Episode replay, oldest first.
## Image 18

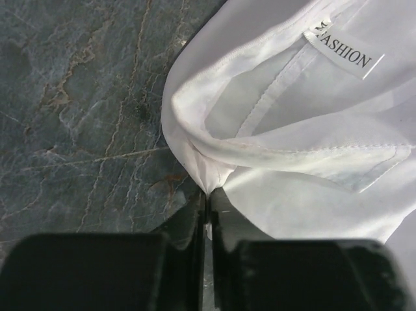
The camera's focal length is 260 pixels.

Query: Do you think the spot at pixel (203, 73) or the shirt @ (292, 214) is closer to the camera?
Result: the spot at pixel (203, 73)
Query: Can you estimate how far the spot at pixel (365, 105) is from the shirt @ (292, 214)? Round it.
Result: 8cm
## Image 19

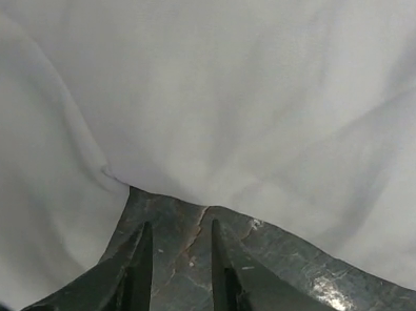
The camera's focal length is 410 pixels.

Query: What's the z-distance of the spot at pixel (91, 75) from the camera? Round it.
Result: 14cm
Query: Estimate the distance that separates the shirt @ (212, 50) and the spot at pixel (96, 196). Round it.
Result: 7cm
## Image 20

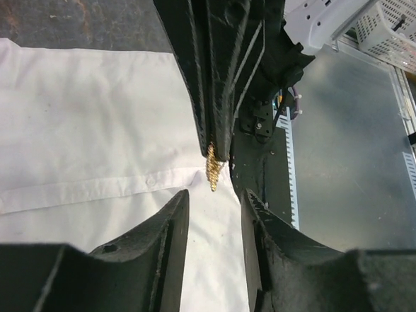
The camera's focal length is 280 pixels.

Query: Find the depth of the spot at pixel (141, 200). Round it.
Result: 38cm
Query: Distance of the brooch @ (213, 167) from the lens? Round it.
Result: 16cm
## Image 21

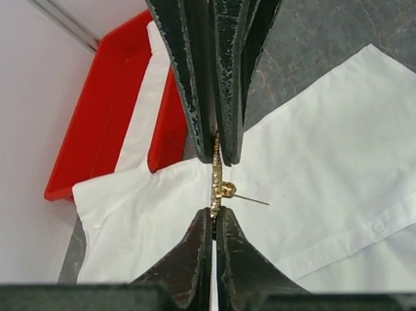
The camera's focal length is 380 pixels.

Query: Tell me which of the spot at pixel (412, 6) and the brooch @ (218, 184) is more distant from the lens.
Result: the spot at pixel (412, 6)
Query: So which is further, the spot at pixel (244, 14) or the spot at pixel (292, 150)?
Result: the spot at pixel (292, 150)
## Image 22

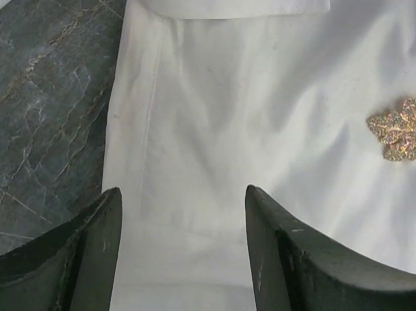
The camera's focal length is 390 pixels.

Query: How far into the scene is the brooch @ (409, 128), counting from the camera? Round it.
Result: 24cm
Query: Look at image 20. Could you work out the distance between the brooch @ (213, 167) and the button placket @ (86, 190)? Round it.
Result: 26cm
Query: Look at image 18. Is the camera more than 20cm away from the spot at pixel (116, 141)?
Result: no
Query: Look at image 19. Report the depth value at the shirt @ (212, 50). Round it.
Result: 14cm
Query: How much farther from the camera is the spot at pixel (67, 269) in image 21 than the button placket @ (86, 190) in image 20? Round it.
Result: 35cm
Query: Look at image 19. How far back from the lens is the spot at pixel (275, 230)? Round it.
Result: 17cm
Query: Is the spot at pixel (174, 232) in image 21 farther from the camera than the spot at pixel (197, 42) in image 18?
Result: yes
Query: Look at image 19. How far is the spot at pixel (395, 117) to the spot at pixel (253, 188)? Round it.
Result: 6cm
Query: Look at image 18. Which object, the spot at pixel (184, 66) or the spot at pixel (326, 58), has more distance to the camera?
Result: the spot at pixel (326, 58)
